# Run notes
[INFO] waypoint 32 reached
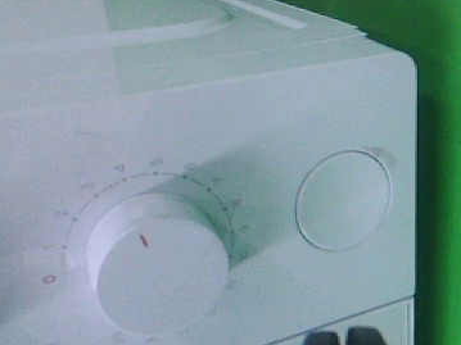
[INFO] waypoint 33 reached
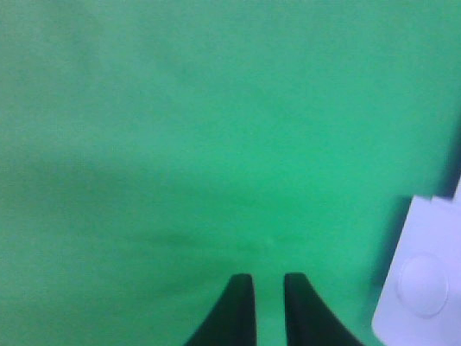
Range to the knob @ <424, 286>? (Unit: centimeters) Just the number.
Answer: 25.2
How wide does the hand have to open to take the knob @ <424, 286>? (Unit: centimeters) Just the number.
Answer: 3.1
